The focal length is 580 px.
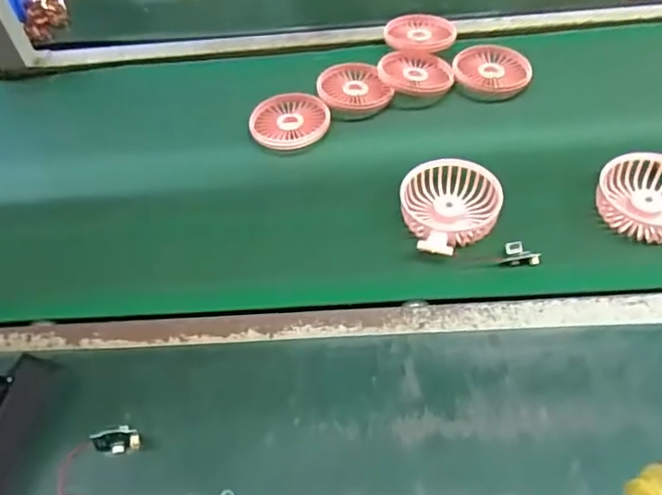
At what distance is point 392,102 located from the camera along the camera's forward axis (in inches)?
25.80

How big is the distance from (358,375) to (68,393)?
0.703 feet

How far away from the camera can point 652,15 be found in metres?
0.701

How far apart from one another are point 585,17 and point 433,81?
0.228 meters

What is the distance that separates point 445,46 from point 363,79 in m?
0.111

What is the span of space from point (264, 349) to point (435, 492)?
0.539 feet

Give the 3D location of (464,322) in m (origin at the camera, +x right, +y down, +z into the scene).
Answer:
(0.106, 0.060, 0.459)

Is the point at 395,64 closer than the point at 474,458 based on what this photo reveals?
No

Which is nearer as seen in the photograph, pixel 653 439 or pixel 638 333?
pixel 653 439

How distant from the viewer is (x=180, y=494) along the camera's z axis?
0.387m

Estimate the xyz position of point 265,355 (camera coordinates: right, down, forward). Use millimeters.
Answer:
(-51, 84, 451)

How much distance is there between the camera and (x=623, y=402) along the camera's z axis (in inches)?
15.79

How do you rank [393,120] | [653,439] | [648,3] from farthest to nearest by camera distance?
[648,3]
[393,120]
[653,439]

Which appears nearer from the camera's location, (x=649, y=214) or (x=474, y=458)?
(x=474, y=458)

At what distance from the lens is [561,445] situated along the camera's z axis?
0.387m

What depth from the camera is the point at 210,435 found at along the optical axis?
0.410 meters

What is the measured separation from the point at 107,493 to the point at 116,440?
3.4 cm

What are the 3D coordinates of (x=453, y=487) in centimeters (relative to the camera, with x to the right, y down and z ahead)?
(8.0, 15.7, 37.8)

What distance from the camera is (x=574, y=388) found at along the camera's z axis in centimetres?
40.9

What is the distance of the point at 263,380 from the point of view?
1.430 feet

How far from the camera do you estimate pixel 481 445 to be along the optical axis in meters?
0.392

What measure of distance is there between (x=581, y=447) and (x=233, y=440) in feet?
0.778

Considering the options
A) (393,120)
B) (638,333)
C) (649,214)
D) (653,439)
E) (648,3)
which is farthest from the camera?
(648,3)
